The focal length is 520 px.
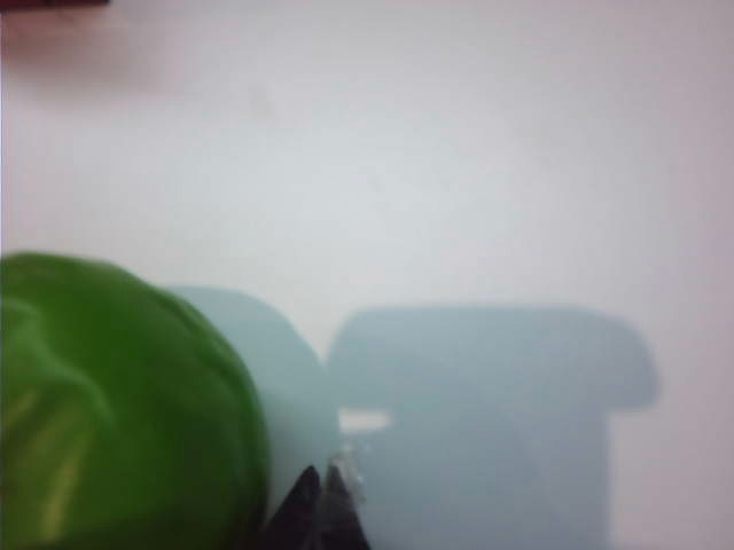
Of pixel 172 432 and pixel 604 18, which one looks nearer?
pixel 172 432

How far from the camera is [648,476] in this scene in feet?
0.431

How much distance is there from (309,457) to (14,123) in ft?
0.453

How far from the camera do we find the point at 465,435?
0.135 m

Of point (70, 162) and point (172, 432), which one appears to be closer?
point (172, 432)

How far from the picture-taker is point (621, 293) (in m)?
0.145

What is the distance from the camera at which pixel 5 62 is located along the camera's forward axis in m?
0.171

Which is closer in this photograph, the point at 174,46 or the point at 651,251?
the point at 651,251

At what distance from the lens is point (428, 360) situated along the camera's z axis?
141 mm

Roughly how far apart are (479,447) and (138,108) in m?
0.143

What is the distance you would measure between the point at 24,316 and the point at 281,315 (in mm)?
72

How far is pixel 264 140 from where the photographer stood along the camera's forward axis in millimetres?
161

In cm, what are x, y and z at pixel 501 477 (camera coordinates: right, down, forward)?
(3.2, 5.1, 13.2)

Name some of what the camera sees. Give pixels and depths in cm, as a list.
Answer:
- apple (116, 401): 7.4 cm

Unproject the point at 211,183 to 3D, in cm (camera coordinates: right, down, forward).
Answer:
(-4.9, -2.7, 15.7)

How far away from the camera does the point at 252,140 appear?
161 millimetres

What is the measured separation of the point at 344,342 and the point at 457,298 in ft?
0.110

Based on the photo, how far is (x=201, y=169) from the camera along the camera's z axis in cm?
15.8
